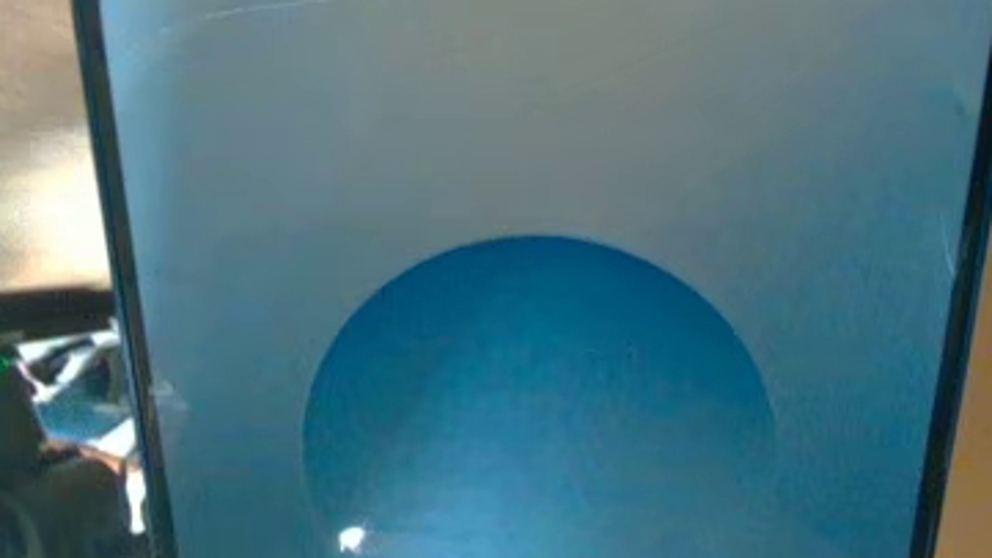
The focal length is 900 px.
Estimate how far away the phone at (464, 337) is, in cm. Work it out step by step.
True span ≈ 7.5 cm
Edge pixels: (125, 335), (969, 340)
Span in pixels = sqrt((969 - 125)^2 + (340 - 335)^2) = 844 px
Distance from the camera = focal length * true span / span in pixels = 900 * 7.5 / 844 = 8.0 cm
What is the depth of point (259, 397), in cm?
8.0
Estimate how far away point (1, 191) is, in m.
0.375
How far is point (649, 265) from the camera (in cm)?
7.6
